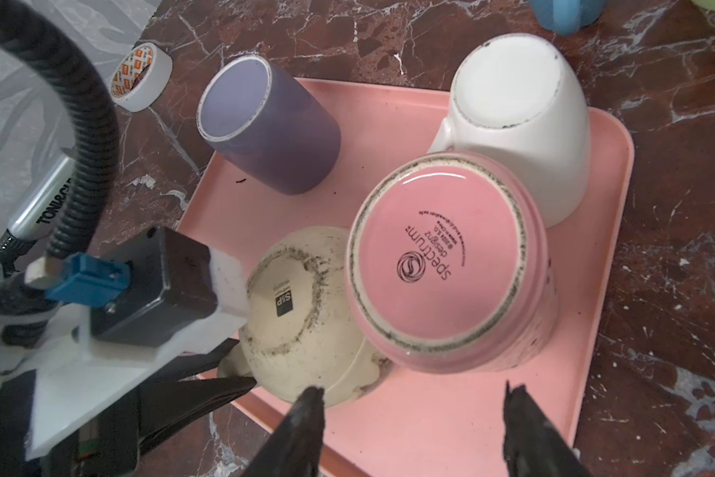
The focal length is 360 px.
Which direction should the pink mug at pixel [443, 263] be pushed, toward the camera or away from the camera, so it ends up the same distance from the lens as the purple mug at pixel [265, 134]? Away from the camera
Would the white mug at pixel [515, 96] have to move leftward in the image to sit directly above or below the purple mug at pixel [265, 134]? Yes
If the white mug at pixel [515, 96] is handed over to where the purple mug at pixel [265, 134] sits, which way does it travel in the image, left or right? Left
